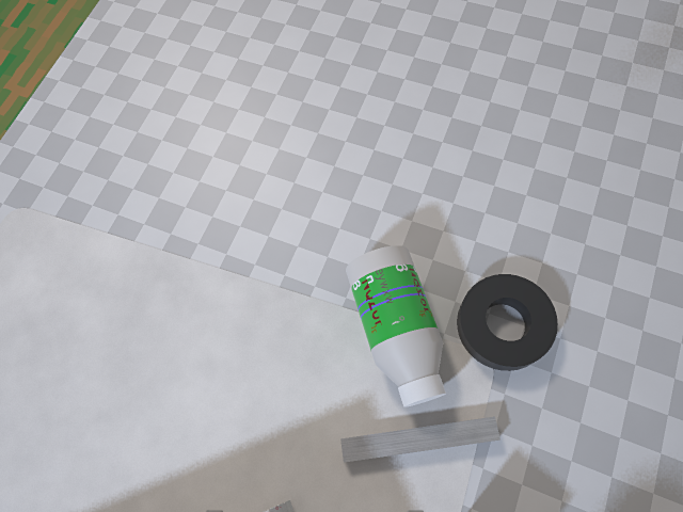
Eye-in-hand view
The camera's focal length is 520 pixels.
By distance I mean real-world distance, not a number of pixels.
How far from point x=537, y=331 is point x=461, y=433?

90mm

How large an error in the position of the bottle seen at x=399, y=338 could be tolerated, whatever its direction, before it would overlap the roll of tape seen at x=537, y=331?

18mm

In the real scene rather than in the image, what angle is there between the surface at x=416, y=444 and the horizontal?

0°

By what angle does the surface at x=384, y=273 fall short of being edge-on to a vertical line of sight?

89°

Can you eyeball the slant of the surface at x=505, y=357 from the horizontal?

0°

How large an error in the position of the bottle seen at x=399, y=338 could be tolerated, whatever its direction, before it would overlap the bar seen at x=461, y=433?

15mm

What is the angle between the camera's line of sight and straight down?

21°

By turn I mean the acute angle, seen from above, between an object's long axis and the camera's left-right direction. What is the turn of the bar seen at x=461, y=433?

8°

